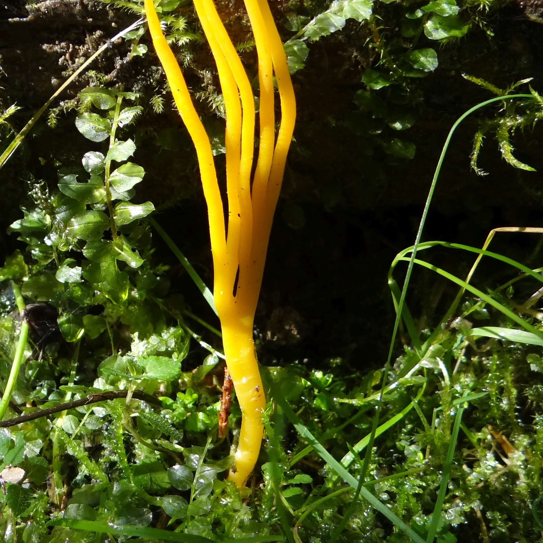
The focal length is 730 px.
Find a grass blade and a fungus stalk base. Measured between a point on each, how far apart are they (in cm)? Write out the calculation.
Grass blade: pixel (537, 340), depth: about 10.7 cm
Fungus stalk base: pixel (244, 390), depth: about 10.7 cm
Gap across the image: about 4.4 cm
Depth gap = 10.7 - 10.7 = 0.0 cm
Straight-line distance = sqrt(gap across the image^2 + depth gap^2) = sqrt(4.4^2 + 0.0^2) = 4.4 cm
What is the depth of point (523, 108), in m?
0.12
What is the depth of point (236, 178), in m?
0.10
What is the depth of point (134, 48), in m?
0.11
